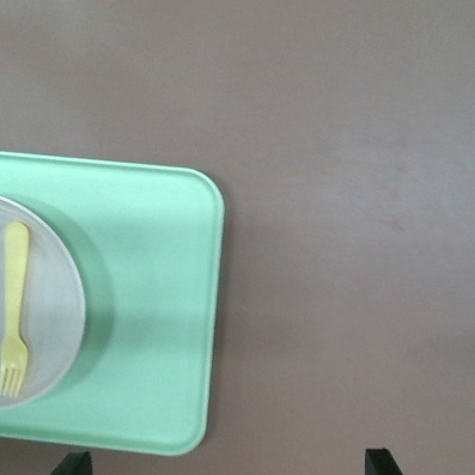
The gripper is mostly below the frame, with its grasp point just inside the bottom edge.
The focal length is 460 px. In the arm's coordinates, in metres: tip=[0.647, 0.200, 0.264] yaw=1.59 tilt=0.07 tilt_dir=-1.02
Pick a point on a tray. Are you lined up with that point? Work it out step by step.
Tray: pixel (162, 311)
Where the gripper would land: (263, 310)
Error right in the image ≈ -0.092 m
Error up in the image ≈ 0.000 m
Image right, in the arm's axes = (cos(yaw), sin(yaw)) = (cos(1.59), sin(1.59)) = (-0.019, 1.000)
Image up, in the arm's axes = (-sin(yaw), cos(yaw)) = (-1.000, -0.019)
Move = error right * image right + error up * image up = -0.092 * (-0.019, 1.000) + 0.000 * (-1.000, -0.019) = (0.002, -0.092) m
New position = tip + move = (0.647, 0.200) + (0.002, -0.092) = (0.649, 0.108) m
Distance to move = sqrt(0.002^2 + (-0.092)^2) = 0.092 m
Lined up (within 0.02 m)? 0.092 >= 0.02, so no
